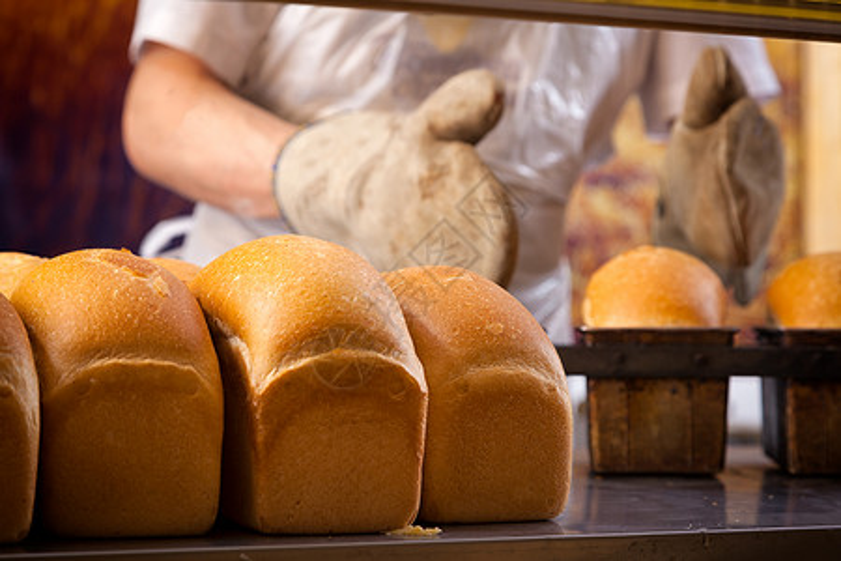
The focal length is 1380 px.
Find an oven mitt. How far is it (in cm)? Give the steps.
Location: (722, 178)
Endpoints: (714, 49), (741, 303)
Size in the image = sqrt((741 - 714)**2 + (303 - 49)**2) = 255 px
Physical size ~ 22.0 cm
Depth = focal length * physical size / size in the image = 1380 * 22.0 / 255 = 119.1 cm
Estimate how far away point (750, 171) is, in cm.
119.0
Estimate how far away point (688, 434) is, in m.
0.858
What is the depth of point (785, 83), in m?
1.413
